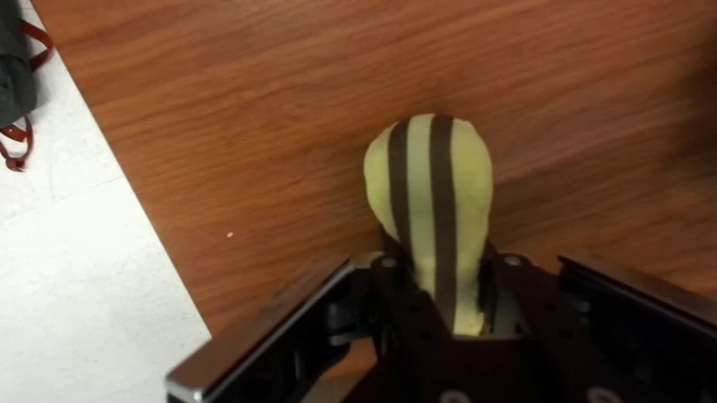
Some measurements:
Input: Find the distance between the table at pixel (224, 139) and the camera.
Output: 0.183 metres
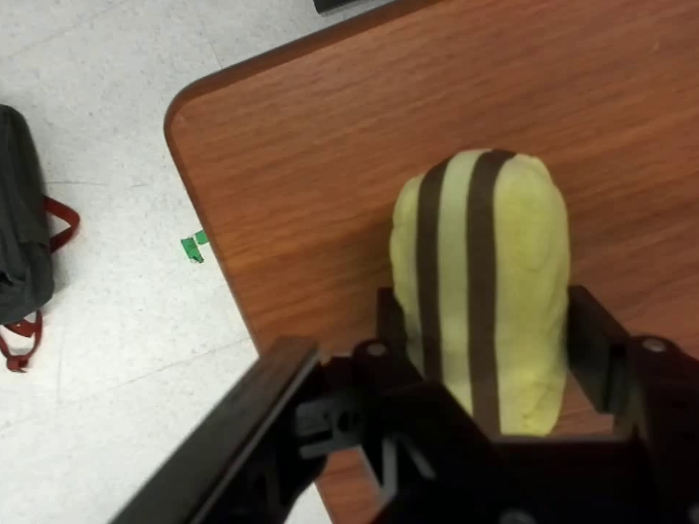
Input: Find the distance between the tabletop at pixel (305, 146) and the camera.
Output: 0.185 metres
